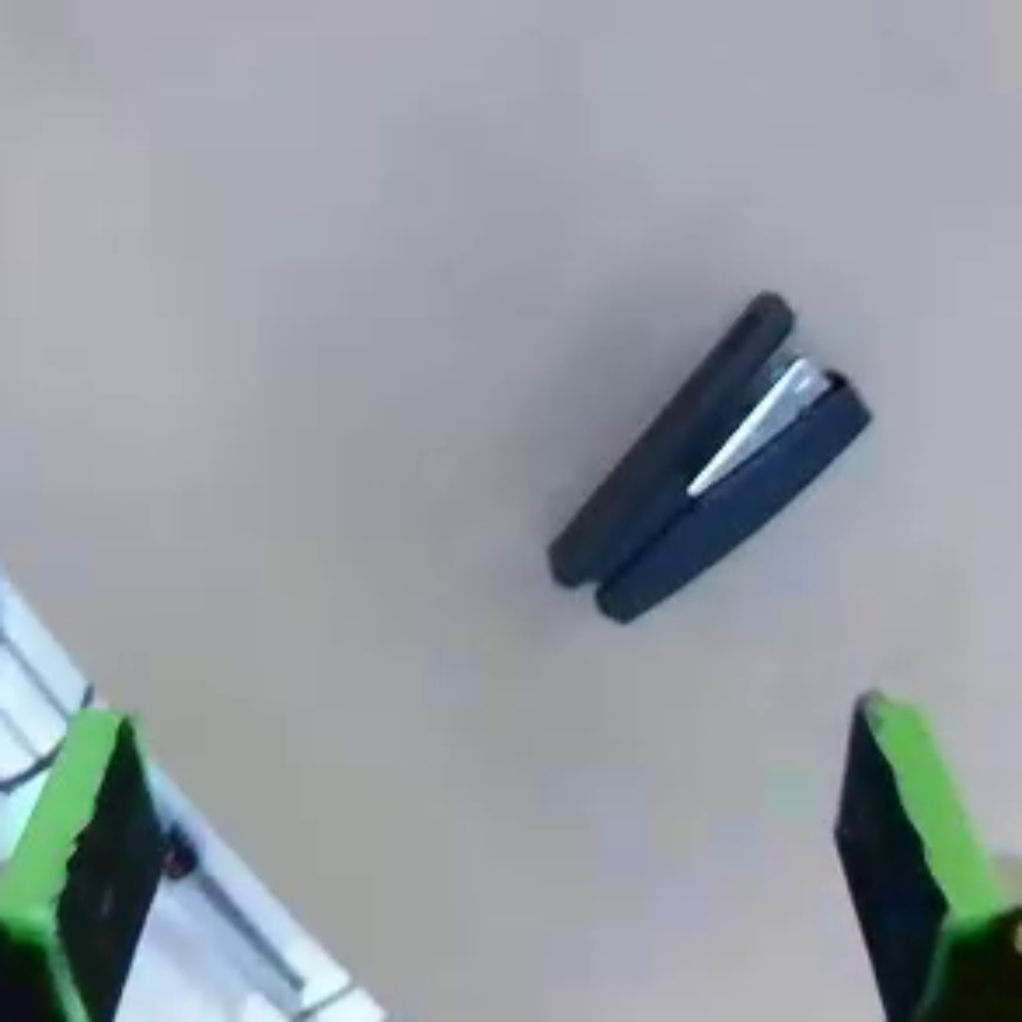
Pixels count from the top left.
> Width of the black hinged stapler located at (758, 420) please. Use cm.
5.1 cm
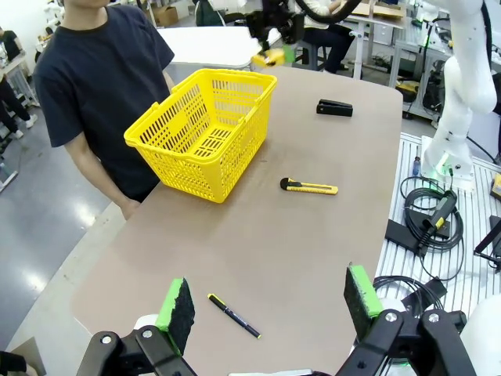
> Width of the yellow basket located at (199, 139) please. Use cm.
27.5 cm
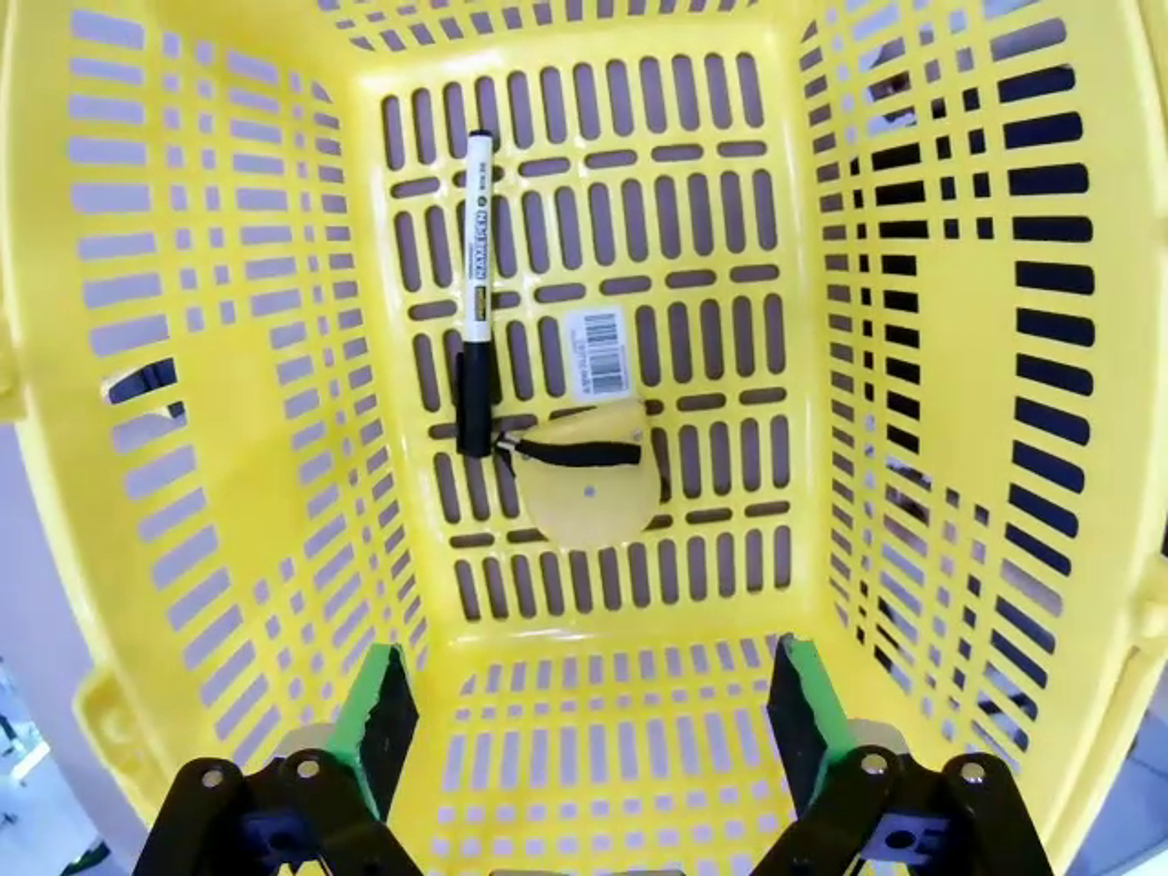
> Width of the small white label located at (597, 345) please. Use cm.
2.5 cm
